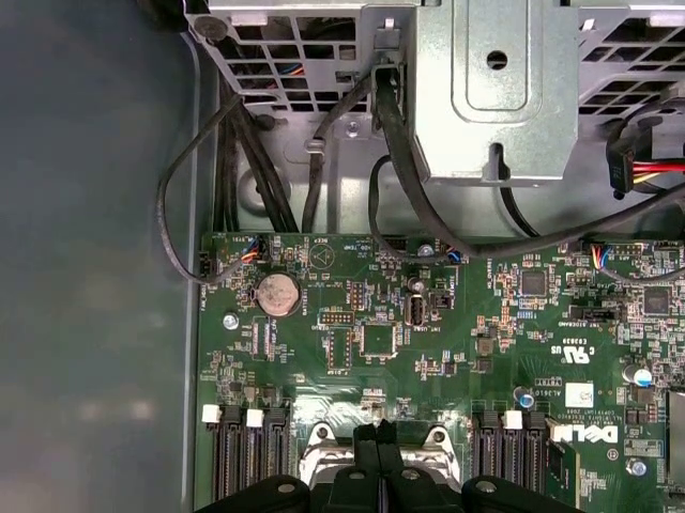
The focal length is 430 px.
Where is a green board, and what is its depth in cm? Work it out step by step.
Pixel: (344, 360)
Edge pixels: (198, 370), (678, 376)
Apparent size = √((678 - 198)² + (376 - 370)²) = 480 px
Physical size ≈ 23.0 cm
Distance from the camera = focal length × physical size / apparent size = 430 × 23.0 / 480 = 20.6 cm
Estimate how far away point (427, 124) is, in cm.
12.6
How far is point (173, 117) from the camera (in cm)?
18.1
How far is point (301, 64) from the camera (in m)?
0.167
